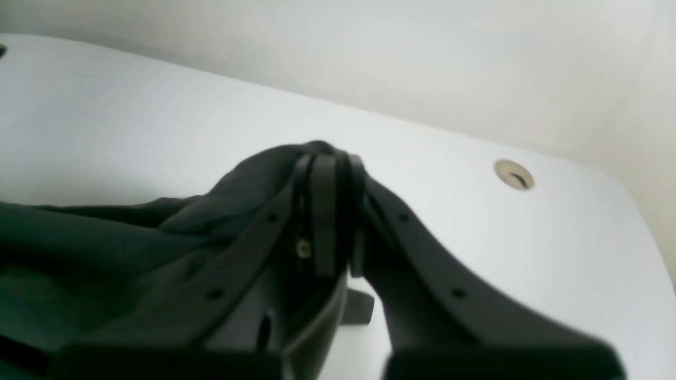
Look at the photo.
Operator: At what distance from the camera does the surface at 231,151 appear?
Robot: 415 mm
Operator: At what distance from the camera does the surface at 147,56 appear?
Robot: 564 mm
Operator: At what distance from the camera does the surface at 626,279 appear?
Robot: 410 mm
Operator: At what distance from the camera does the surface at 236,158 appear?
Robot: 410 mm
Operator: At what distance from the camera does the surface at 212,146 appear?
Robot: 414 mm
Operator: At what distance from the camera does the surface at 237,269 appear?
Robot: 65 mm
Operator: distance the surface at 609,40 and the surface at 212,146
Robot: 637 mm
Operator: How far back from the lens is the surface at 609,40?
Robot: 451 mm
